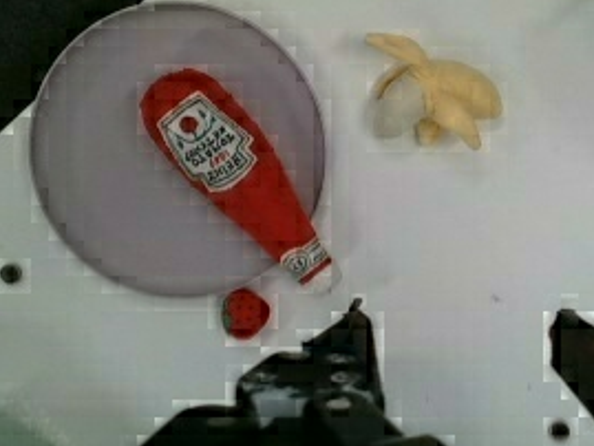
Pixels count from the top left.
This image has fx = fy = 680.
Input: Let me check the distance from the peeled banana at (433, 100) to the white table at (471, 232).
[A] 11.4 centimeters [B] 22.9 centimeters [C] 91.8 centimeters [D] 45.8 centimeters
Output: A
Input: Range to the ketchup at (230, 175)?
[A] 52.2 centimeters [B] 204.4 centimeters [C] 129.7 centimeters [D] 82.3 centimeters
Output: A
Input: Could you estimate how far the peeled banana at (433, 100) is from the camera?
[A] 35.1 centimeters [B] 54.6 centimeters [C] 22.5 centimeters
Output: B
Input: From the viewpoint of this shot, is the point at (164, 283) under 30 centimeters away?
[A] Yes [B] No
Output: B
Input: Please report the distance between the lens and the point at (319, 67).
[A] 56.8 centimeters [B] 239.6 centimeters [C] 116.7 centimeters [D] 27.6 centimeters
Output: A
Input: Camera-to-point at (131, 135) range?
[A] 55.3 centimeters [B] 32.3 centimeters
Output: A
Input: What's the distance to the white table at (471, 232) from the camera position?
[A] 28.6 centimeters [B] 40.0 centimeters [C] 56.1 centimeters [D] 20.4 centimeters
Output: C
